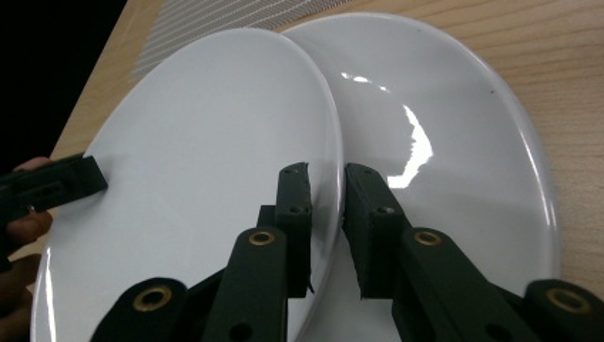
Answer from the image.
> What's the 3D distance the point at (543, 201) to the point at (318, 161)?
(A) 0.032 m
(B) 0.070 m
B
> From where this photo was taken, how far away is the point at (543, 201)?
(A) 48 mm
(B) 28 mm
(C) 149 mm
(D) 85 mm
D
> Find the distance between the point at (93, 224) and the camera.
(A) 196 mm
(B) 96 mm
A
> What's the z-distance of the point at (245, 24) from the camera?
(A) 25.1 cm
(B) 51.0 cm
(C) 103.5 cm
A
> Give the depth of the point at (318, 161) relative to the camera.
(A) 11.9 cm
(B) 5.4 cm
A
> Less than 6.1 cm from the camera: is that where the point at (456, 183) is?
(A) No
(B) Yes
A
